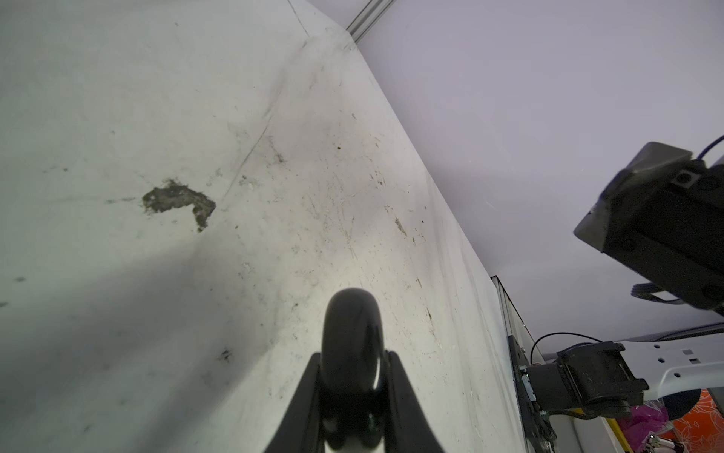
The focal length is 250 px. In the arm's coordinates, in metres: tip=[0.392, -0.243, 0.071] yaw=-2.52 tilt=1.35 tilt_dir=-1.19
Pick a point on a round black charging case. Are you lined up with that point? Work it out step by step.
Round black charging case: at (353, 326)
Where the gripper would land if lowered straight down: (272, 394)
Gap right in the picture ≈ -0.019 m, ignoring height (the point only appears right of the landing spot because of the viewpoint)
Gap up in the picture ≈ 0.004 m
Picture right, in the arm's axes = (cos(yaw), sin(yaw)) = (cos(-2.52), sin(-2.52)) = (-0.813, -0.582)
Picture up, in the arm's axes = (-sin(yaw), cos(yaw)) = (0.582, -0.813)
Move = gap right × picture right + gap up × picture up = -0.019 × (-0.813, -0.582) + 0.004 × (0.582, -0.813) = (0.018, 0.008) m
New position = tip + move = (0.392, -0.243) + (0.018, 0.008) = (0.410, -0.235) m
Length of the move = √(0.018² + 0.008²) = 0.01970 m
Lined up (within 0.02 m)? 0.01970 < 0.02, so yes
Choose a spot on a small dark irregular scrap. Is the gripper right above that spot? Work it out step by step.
Small dark irregular scrap: at (176, 202)
Where the gripper would land if lowered straight down: (272, 394)
Gap right in the picture ≈ -0.076 m
Gap up in the picture ≈ 0.066 m
Picture right, in the arm's axes = (cos(yaw), sin(yaw)) = (cos(-2.52), sin(-2.52)) = (-0.813, -0.582)
Picture up, in the arm's axes = (-sin(yaw), cos(yaw)) = (0.582, -0.813)
Move = gap right × picture right + gap up × picture up = -0.076 × (-0.813, -0.582) + 0.066 × (0.582, -0.813) = (0.100, -0.009) m
New position = tip + move = (0.392, -0.243) + (0.100, -0.009) = (0.492, -0.252) m
Length of the move = √(0.100² + (-0.009)²) = 0.100 m
Lined up (within 0.02 m)? 0.100 ≥ 0.02, so no
